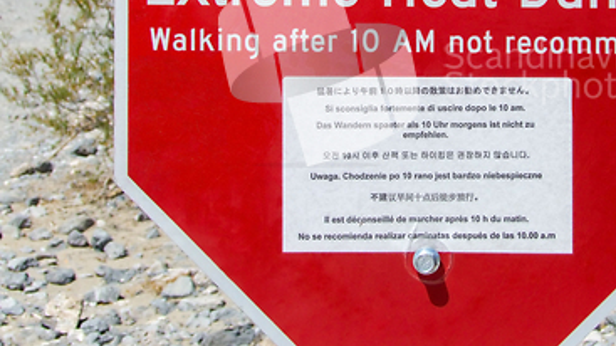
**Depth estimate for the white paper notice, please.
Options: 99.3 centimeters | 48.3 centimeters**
99.3 centimeters

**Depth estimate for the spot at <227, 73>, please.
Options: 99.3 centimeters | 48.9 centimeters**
99.3 centimeters

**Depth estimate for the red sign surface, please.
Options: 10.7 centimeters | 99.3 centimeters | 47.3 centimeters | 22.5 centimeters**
99.3 centimeters

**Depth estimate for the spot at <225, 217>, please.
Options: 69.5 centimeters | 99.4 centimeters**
99.4 centimeters

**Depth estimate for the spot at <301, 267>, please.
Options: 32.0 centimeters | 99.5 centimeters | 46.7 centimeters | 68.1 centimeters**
99.5 centimeters

